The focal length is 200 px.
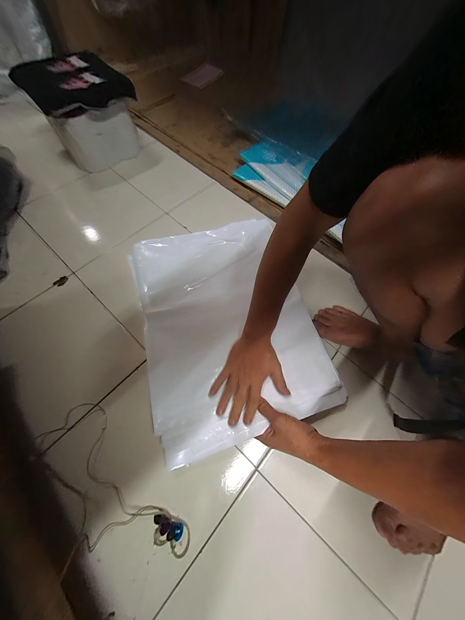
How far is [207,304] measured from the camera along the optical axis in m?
0.456

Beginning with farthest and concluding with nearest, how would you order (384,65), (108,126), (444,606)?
(384,65), (108,126), (444,606)

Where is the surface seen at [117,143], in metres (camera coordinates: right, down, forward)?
(-0.357, -0.517, 0.630)

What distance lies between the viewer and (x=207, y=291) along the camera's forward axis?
18.66 inches

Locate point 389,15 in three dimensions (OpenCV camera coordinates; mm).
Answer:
(487, -914, 630)

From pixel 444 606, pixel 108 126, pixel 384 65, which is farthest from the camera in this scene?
pixel 384 65

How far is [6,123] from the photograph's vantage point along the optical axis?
659 mm

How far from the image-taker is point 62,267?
49.5cm

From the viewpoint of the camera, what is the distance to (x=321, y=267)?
54.2 cm

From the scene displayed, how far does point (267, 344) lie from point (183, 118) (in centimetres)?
91.8

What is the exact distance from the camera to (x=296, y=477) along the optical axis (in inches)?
14.82

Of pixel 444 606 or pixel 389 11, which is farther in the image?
pixel 389 11

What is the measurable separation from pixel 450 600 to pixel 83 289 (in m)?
0.856

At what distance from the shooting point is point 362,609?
1.015 feet

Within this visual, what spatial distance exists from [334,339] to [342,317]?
0.057 m

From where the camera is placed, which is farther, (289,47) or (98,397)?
(289,47)

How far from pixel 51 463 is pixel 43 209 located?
2.018 ft

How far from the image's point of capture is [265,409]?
35.9cm

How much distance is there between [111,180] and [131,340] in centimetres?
51.7

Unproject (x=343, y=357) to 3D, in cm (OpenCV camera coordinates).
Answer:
(24.8, 10.6, 45.5)

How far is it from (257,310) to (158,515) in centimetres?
37.3

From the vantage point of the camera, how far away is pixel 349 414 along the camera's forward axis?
41.6cm

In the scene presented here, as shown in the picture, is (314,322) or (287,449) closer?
(287,449)
